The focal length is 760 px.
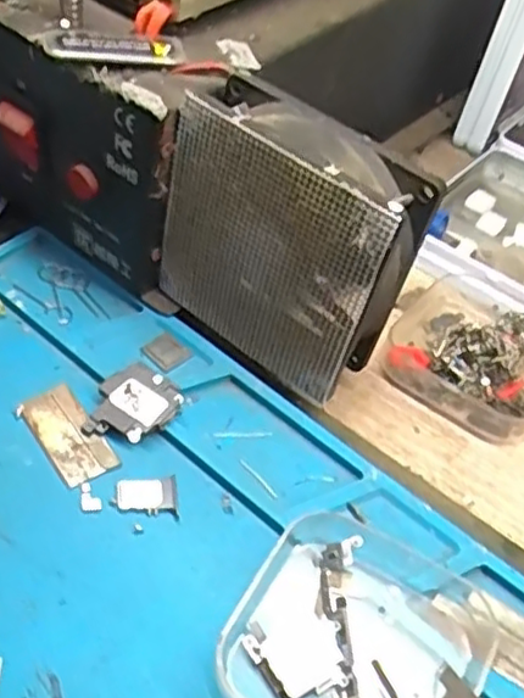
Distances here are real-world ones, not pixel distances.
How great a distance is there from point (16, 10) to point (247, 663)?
8.87 inches

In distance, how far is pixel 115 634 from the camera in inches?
8.04

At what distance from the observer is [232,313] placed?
0.272 m

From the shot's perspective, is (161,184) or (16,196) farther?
(16,196)

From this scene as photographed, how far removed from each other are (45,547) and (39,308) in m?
0.102

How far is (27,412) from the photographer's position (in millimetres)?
247

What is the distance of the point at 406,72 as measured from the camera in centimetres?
37.1

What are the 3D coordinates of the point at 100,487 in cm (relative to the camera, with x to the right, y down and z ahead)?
(-5.1, 4.4, 23.4)

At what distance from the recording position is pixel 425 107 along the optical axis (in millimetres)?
407

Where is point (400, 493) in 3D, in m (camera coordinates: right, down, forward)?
(0.044, 0.047, 0.248)

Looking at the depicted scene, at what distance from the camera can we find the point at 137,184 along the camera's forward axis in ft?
0.837

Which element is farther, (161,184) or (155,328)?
(155,328)

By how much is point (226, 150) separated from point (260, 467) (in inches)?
3.98

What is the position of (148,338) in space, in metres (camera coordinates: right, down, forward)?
(-0.042, -0.004, 0.278)

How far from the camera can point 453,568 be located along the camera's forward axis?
0.234 metres

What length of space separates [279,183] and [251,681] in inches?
5.52

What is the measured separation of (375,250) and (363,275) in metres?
0.011

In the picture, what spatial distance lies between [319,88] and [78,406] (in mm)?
155

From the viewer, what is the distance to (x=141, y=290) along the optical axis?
0.947ft

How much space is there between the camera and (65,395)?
0.254 meters

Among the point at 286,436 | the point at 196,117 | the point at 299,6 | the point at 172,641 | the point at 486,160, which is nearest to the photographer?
the point at 172,641

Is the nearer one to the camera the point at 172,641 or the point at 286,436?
the point at 172,641

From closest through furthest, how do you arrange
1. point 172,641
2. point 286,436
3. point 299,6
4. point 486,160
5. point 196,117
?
point 172,641 → point 196,117 → point 286,436 → point 299,6 → point 486,160
